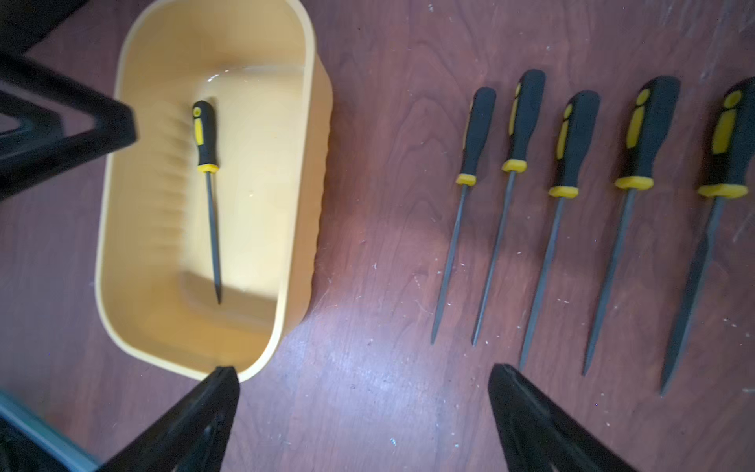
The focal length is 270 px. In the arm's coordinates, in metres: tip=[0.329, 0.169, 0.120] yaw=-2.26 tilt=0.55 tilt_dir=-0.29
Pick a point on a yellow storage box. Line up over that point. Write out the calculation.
Yellow storage box: at (232, 53)
Spot straight below the gripper: (401, 308)
Offset right in the picture ≈ -0.143 m
Offset up in the picture ≈ 0.198 m
Picture right, in the arm's axes = (cos(yaw), sin(yaw)) = (cos(-2.26), sin(-2.26)) = (-0.636, -0.772)
Picture up, in the arm's axes = (-sin(yaw), cos(yaw)) = (0.772, -0.636)
Move = offset right × picture right + offset up × picture up = -0.143 × (-0.636, -0.772) + 0.198 × (0.772, -0.636) = (0.244, -0.016) m
New position = tip + move = (0.329, 0.169) + (0.244, -0.016) = (0.573, 0.153) m
Distance to move = √(0.244² + (-0.016)²) = 0.245 m
Lined up before moving (within 0.02 m)? 0.245 ≥ 0.02, so no
